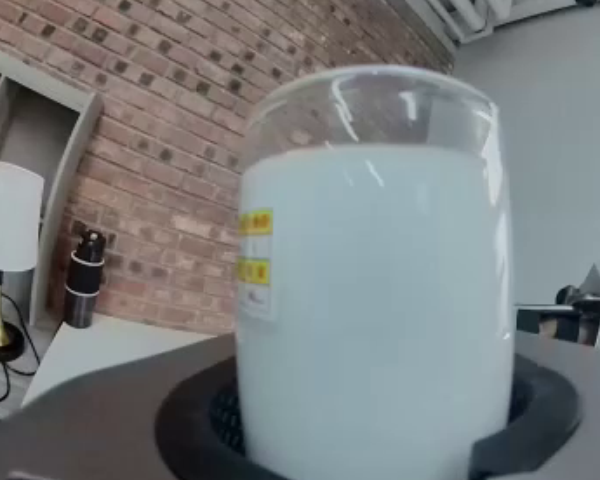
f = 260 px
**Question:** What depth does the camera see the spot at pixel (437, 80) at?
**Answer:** It's 5 centimetres away.

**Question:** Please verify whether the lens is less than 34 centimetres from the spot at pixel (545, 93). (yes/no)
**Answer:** No.

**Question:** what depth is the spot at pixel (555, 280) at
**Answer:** 77 centimetres, roughly.

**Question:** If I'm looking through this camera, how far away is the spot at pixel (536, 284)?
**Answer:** Approximately 83 centimetres.

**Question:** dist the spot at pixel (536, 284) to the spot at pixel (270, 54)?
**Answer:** About 141 centimetres apart.

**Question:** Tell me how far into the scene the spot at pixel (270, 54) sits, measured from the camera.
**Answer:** Roughly 81 centimetres from the viewpoint.

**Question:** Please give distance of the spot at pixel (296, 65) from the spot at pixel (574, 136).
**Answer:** Roughly 129 centimetres in a straight line.

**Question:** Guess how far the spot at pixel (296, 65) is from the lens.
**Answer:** That's 86 centimetres.

